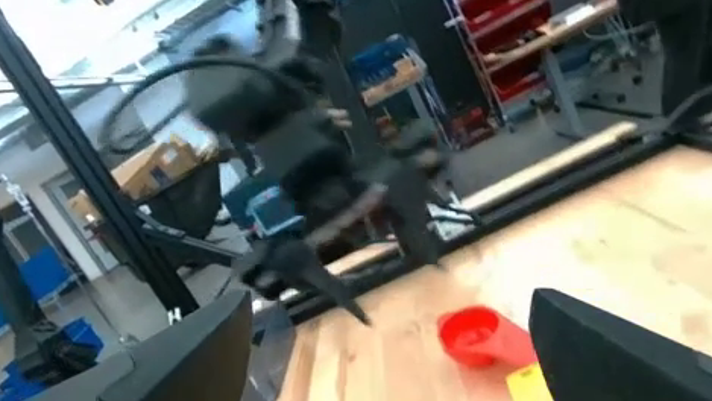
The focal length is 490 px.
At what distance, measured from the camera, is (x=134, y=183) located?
4.989 m

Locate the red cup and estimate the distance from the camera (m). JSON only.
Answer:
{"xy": [472, 334], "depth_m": 0.455}

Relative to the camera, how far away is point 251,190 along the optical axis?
2745 millimetres

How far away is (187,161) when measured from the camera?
16.695 ft

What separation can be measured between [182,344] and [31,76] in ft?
2.313

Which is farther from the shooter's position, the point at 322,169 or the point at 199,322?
the point at 322,169

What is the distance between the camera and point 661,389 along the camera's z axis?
68 mm

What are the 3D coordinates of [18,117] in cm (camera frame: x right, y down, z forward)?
(-305.2, -74.7, 434.4)

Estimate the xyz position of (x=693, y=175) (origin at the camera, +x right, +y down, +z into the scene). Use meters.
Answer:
(0.379, -0.028, 0.561)

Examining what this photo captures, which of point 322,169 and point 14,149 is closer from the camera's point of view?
point 322,169

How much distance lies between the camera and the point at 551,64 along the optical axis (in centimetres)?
325.0

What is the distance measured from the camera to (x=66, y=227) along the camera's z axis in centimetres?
452.8

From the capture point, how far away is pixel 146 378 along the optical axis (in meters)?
0.063

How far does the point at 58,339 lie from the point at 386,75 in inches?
95.59

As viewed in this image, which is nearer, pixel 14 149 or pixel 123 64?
pixel 14 149

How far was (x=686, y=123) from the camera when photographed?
63.6 centimetres

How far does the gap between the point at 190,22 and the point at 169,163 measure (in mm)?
1420

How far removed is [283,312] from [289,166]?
1.258 feet
